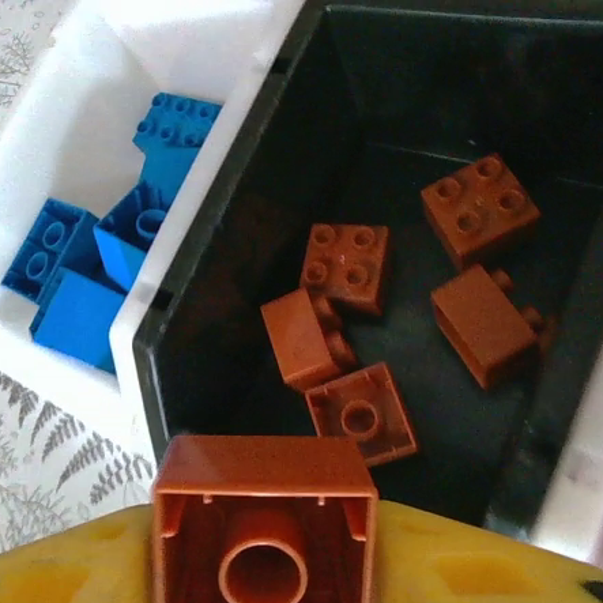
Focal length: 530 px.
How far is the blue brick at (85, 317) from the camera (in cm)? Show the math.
Actual size: about 3.1 cm
Edge pixels: (70, 355), (99, 285)
Size in the image = sqrt((99 - 70)^2 + (355 - 285)^2) = 76 px
Distance from the camera = focal length * actual size / size in the image = 530 * 3.1 / 76 = 21.6 cm
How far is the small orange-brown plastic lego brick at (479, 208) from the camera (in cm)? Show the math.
Actual size: about 3.3 cm
Edge pixels: (460, 171), (501, 249)
Size in the image = sqrt((501 - 460)^2 + (249 - 171)^2) = 88 px
Distance from the camera = focal length * actual size / size in the image = 530 * 3.3 / 88 = 19.9 cm
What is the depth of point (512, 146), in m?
0.201
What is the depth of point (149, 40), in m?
0.246
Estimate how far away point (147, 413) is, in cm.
18.6
